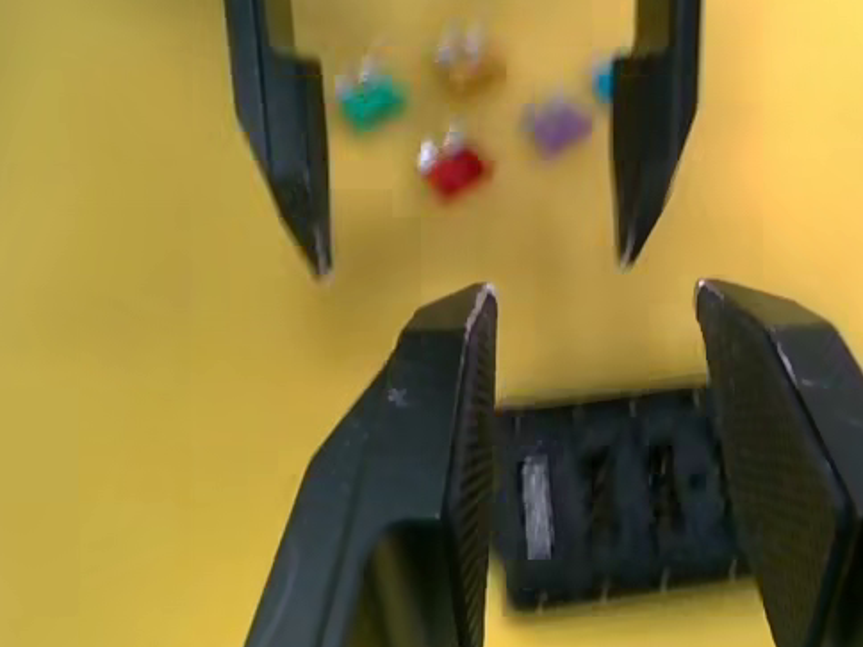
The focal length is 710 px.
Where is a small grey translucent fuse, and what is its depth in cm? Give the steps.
Location: (537, 469)
Edge pixels: (533, 455), (541, 558)
Apparent size = √((541 - 533)² + (558 - 455)²) = 103 px
Real size ≈ 2.3 cm
Depth = focal length × real size / apparent size = 710 × 2.3 / 103 = 15.9 cm
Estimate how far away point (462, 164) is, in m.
0.208
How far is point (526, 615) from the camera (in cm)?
17.0
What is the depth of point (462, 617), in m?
0.065
